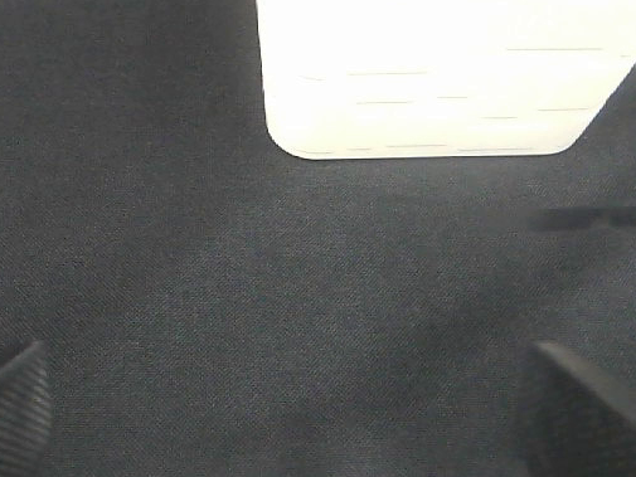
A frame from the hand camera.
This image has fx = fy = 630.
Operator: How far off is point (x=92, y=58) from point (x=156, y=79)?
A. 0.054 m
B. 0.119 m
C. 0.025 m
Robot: A
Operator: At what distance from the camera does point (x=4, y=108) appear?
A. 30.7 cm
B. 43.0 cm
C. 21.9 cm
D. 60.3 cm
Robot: B
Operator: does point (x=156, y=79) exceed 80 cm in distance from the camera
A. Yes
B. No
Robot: B
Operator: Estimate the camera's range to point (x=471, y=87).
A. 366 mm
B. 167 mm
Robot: A
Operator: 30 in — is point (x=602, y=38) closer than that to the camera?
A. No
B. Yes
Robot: B
